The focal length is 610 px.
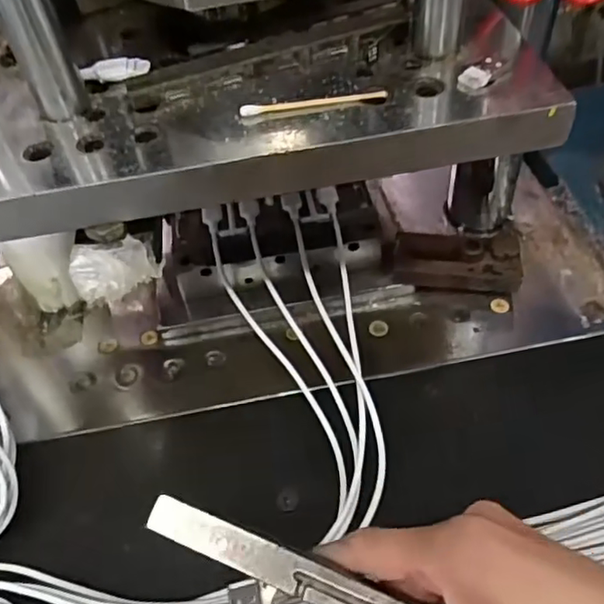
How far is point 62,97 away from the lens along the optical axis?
295 mm

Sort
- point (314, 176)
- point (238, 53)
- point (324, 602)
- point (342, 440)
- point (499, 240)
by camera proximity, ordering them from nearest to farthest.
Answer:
point (324, 602) → point (314, 176) → point (238, 53) → point (342, 440) → point (499, 240)

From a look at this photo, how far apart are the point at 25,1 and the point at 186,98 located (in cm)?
7.8

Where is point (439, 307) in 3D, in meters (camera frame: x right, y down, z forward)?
(0.101, 0.004, 0.445)

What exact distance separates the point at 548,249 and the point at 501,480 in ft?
0.652

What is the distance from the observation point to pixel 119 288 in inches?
10.83

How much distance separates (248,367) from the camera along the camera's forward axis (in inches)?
16.69

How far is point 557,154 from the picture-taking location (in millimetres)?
548

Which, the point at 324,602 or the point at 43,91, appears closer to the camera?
the point at 324,602

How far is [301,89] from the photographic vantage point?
0.299 meters

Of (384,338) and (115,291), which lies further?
(384,338)

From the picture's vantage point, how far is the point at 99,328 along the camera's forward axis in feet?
1.498

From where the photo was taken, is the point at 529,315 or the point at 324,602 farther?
the point at 529,315

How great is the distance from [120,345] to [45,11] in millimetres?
239

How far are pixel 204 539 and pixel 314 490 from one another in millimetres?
119

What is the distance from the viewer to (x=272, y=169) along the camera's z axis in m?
0.272

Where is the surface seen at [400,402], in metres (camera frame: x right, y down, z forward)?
(0.063, 0.065, 0.392)

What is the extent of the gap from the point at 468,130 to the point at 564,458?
0.212 metres

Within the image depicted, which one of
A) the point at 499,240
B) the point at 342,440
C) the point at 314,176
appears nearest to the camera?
the point at 314,176

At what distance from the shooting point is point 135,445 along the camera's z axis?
0.370 meters

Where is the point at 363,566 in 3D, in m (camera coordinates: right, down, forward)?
(0.025, 0.108, 0.249)

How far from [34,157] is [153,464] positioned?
7.44 inches

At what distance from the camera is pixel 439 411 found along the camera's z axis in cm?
38.1
